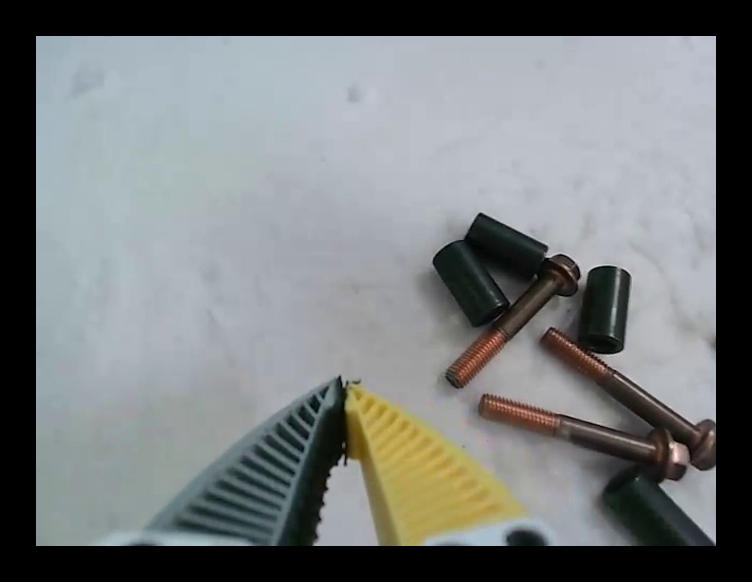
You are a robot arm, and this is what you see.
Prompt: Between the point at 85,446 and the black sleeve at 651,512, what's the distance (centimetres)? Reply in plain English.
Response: Straight-line distance, the point at 85,446 to the black sleeve at 651,512: 22.0 centimetres.

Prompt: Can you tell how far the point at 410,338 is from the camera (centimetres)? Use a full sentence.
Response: The distance between the lens and the point at 410,338 is 20.9 centimetres.

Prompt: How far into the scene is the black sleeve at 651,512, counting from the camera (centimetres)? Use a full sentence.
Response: The black sleeve at 651,512 has a depth from the camera of 17.2 centimetres.

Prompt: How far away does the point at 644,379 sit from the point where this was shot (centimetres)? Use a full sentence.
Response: The point at 644,379 sits 20.0 centimetres from the camera.

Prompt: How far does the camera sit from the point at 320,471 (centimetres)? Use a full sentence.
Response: The point at 320,471 is at a depth of 10.2 centimetres.

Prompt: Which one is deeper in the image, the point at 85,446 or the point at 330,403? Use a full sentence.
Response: Comparing how far the point at 330,403 and the point at 85,446 are from the camera, the farther is the point at 85,446.

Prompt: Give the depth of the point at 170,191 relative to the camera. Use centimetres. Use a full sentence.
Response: Measured from the camera, the point at 170,191 is 24.4 centimetres away.

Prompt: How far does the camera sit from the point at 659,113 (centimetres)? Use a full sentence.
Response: From where the picture was taken, the point at 659,113 is about 25.8 centimetres away.

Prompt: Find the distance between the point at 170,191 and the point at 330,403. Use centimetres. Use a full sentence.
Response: Taking depth into account, the point at 170,191 and the point at 330,403 are 17.7 centimetres apart.

